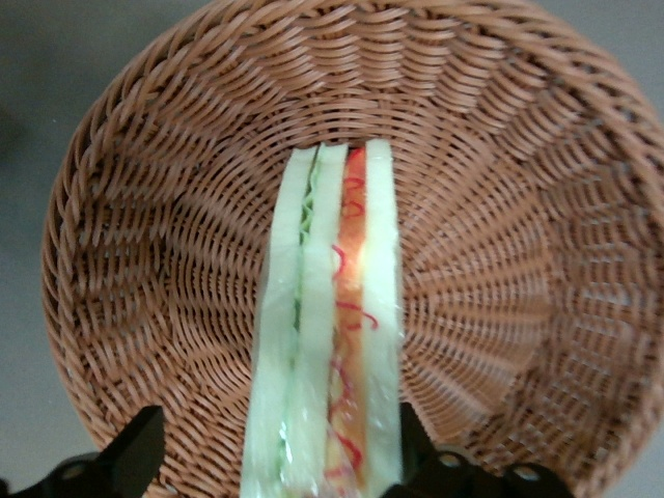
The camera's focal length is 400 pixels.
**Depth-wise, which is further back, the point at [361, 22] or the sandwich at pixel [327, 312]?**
point at [361, 22]

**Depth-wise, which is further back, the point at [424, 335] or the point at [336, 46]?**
point at [424, 335]

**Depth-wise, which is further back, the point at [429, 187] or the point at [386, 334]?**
point at [429, 187]

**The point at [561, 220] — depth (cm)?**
19.9

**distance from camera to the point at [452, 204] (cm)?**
20.8

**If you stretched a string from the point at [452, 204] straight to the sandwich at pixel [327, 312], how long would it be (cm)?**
10.3

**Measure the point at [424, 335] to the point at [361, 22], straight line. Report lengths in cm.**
15.8

